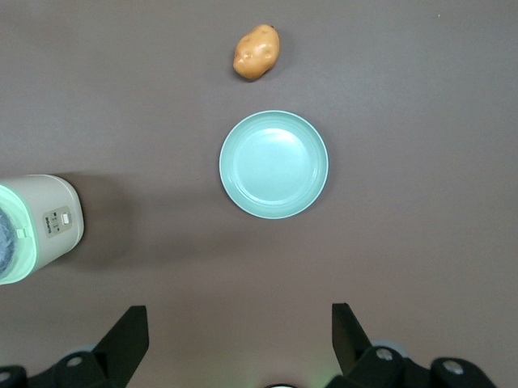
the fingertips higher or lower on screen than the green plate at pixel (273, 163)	Lower
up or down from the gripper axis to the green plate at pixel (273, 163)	Up
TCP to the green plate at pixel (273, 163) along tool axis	44.0 centimeters
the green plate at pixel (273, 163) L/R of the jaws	Right
